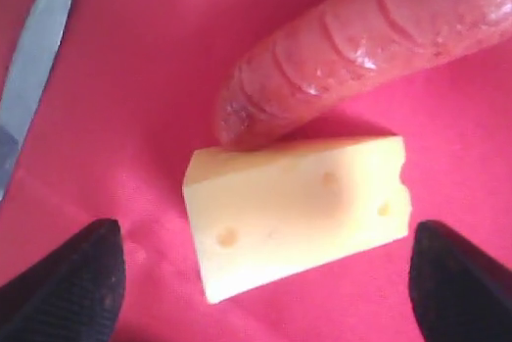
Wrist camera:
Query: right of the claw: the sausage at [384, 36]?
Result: Yes.
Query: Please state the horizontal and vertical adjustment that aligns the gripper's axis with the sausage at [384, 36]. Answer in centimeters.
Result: Right by 2.9 cm and up by 5.0 cm.
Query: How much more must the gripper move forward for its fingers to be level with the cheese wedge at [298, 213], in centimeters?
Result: Approximately 1.7 cm.
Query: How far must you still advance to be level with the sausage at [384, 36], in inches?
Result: Approximately 0.9 in.
